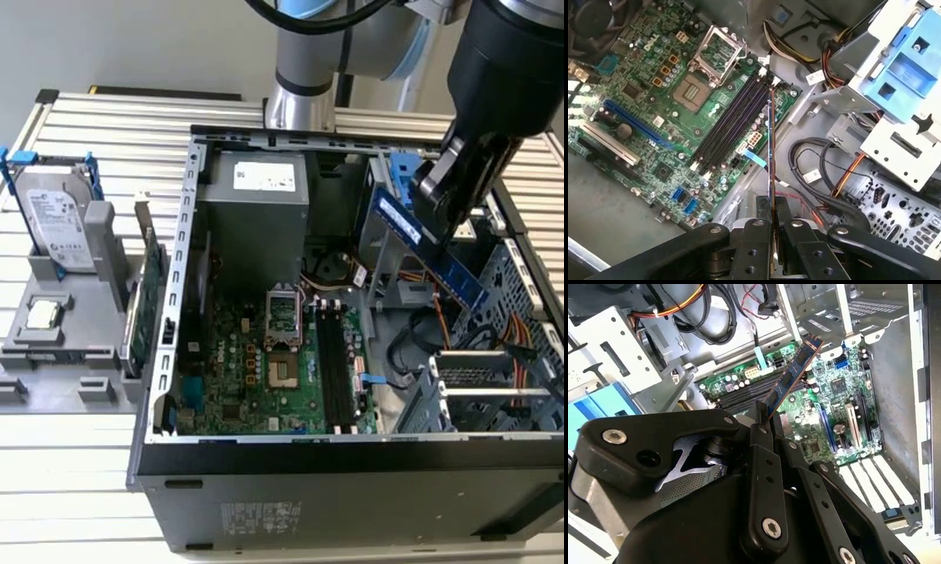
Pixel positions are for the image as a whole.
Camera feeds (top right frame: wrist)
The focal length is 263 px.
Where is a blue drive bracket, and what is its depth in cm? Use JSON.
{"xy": [913, 67], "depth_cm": 20.4}
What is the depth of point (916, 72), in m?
0.20
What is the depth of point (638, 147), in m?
0.35
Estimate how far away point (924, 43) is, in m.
0.20
